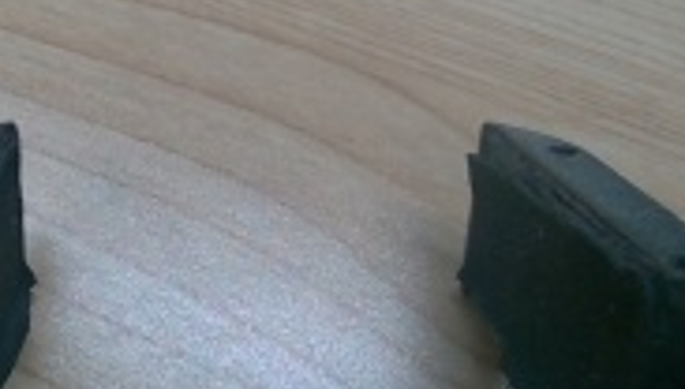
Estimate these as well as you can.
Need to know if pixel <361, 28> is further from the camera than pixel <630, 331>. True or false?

true

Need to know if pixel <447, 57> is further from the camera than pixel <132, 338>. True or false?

true

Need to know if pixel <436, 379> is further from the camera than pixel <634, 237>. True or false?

true

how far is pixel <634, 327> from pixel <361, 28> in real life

7.4 cm

